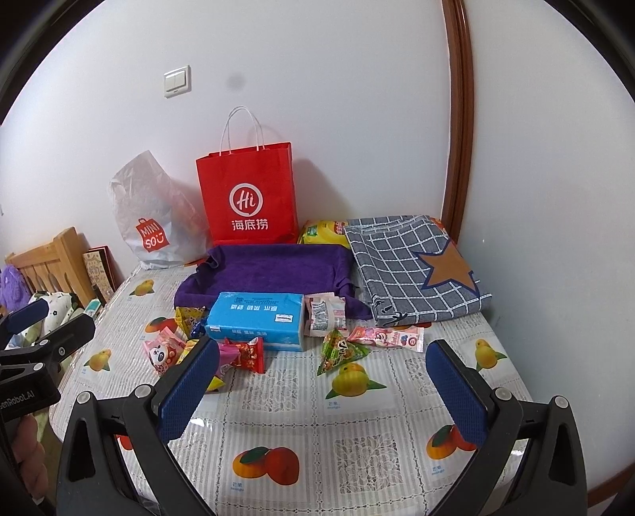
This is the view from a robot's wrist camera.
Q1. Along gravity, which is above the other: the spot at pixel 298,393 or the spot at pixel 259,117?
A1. spot at pixel 259,117

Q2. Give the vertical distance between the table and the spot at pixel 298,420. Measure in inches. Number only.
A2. 0.0

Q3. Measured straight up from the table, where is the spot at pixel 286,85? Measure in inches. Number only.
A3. 17.1

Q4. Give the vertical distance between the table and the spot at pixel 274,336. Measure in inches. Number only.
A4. 1.6

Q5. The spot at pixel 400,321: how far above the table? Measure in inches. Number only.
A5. 0.8

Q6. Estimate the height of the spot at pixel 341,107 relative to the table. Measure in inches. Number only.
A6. 14.3

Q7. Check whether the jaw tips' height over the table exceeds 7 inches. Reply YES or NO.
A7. YES

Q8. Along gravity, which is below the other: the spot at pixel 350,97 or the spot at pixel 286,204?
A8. spot at pixel 286,204

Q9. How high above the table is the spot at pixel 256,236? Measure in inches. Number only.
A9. 2.1

